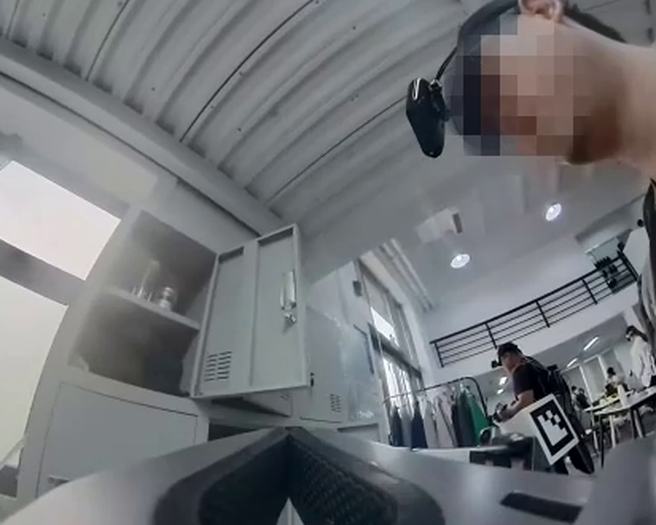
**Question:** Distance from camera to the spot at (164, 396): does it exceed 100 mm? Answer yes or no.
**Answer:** Yes.

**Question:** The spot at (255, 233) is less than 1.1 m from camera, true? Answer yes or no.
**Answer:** No.

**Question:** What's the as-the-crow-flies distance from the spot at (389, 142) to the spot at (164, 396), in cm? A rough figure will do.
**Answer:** 175 cm.

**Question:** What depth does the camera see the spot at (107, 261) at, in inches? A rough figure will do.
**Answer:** 15 in.

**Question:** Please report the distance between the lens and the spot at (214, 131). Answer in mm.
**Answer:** 1329 mm.

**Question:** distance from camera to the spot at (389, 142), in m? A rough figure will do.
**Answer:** 1.56 m.

